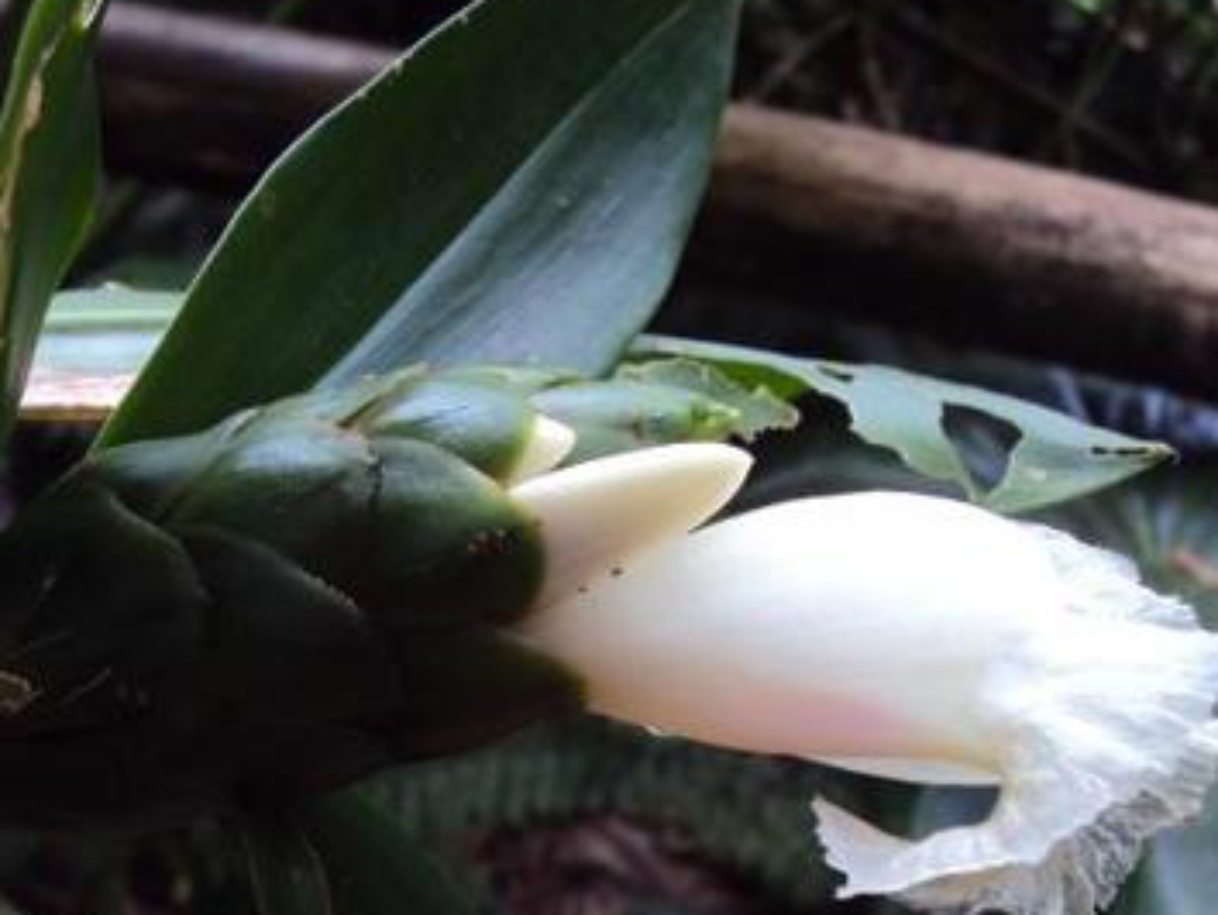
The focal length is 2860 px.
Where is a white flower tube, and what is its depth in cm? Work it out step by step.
Location: (903, 679)
Opposite edges: (517, 493), (1212, 775)
Size in the image = √((1212 - 517)² + (775 - 493)²) = 750 px
Physical size ≈ 6.5 cm
Depth = focal length × physical size / size in the image = 2860 × 6.5 / 750 = 24.8 cm
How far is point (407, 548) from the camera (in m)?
0.250
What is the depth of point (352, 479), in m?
0.249
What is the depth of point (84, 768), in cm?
26.7
